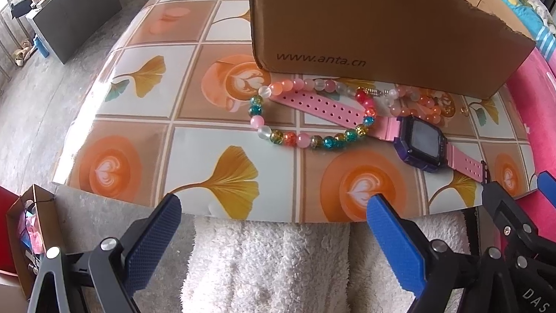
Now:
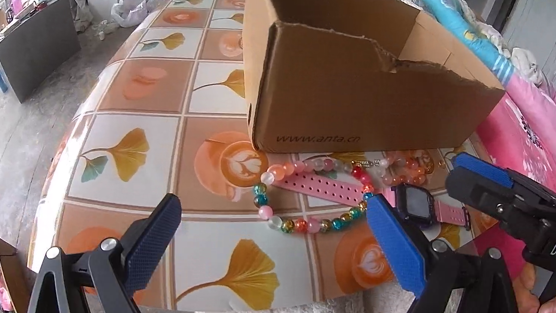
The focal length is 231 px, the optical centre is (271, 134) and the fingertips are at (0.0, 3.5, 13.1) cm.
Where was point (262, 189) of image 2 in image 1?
[257, 101]
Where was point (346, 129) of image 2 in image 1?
[348, 52]
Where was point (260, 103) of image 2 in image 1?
[254, 21]
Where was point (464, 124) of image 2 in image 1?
[491, 72]
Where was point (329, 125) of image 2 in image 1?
[330, 46]
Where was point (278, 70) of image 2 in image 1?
out of view
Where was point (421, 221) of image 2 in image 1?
[428, 159]
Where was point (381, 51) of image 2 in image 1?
out of view
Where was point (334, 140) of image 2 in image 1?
[337, 62]
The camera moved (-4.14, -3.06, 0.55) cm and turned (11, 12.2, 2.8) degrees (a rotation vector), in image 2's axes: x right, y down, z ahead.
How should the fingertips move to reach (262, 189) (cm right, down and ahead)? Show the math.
In image 1: (257, 101)
Lens distortion: small
Without the rotation = (257, 101) rotated by (-11, -12.2, -2.8) degrees = (206, 147)
Disparity in x = 206 - 262 = -56 px
Pixels from centre = 206 - 271 = -65 px
Depth = (focal length * move right - pixels from centre * move ahead) / disparity = (231 * (-4.14) - (-65) * 0.55) / (-56) = (-956.34 - (-35.75)) / (-56) = -920.59 / (-56) = 16.4 cm
Right of the camera = (x - centre x) * depth / focal length = (262 - 271) * 16.4 / 231 = -0.6 cm
Down from the camera = (y - centre y) * depth / focal length = (189 - 134) * 16.4 / 231 = 3.9 cm
Offset = (right, down, depth) - fingertips = (-0.6, 3.9, 16.4) - (0.0, 3.5, 13.1) = (-0.6, 0.4, 3.3) cm
Between the fingers? no
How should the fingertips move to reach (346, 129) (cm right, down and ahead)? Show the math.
In image 1: (348, 52)
Lens distortion: small
Without the rotation = (348, 52) rotated by (-11, -12.2, -2.8) degrees = (291, 100)
Disparity in x = 291 - 346 = -55 px
Pixels from centre = 291 - 271 = 20 px
Depth = (focal length * move right - pixels from centre * move ahead) / disparity = (231 * (-4.14) - 20 * 0.55) / (-55) = (-956.34 - 11) / (-55) = -967.34 / (-55) = 17.6 cm
Right of the camera ≈ 5.9 cm
Down from the camera ≈ -0.4 cm
Offset = (right, down, depth) - fingertips = (5.9, -0.4, 17.6) - (0.0, 3.5, 13.1) = (5.9, -3.9, 4.5) cm
Between the fingers? no
